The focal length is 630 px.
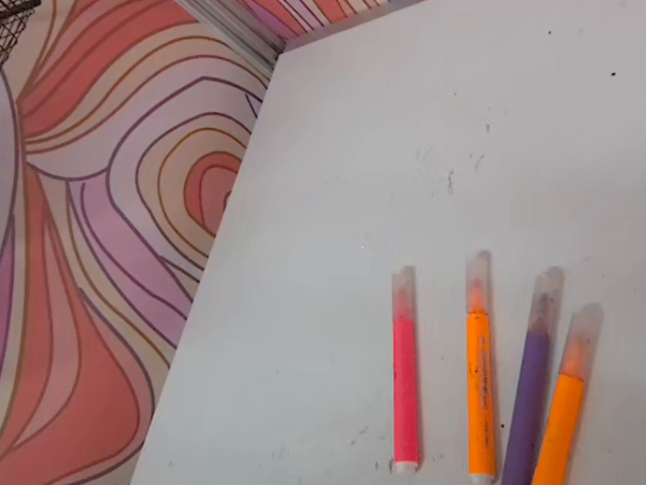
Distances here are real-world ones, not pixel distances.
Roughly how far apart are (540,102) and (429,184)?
108 millimetres

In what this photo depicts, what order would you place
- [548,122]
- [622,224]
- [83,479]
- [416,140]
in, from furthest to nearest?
[83,479] > [416,140] > [548,122] > [622,224]

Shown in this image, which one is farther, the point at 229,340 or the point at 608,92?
the point at 229,340

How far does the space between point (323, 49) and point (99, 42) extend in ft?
0.771

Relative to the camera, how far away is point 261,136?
0.727 meters

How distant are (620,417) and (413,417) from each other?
0.138m

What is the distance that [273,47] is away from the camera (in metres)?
0.811

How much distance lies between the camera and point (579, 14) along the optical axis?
0.462 meters

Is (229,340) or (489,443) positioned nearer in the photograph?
(489,443)

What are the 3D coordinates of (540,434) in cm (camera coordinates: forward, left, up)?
(36.1, -12.8, -10.4)

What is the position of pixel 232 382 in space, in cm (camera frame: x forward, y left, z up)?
(58.6, 7.4, -11.3)

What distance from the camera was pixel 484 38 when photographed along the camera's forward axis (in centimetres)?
53.0

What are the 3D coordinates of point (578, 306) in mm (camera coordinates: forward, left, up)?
(373, -159, -37)

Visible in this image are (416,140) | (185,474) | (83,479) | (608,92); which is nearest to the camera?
(608,92)

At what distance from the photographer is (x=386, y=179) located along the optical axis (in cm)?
54.9

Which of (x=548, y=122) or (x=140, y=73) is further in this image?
(x=140, y=73)

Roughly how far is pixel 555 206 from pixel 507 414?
0.438ft

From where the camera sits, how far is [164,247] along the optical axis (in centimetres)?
73.6

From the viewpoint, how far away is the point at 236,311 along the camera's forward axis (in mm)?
625

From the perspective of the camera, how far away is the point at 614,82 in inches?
16.32

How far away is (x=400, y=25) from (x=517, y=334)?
35.8 cm

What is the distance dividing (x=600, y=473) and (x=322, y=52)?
0.520 metres

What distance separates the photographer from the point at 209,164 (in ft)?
2.541
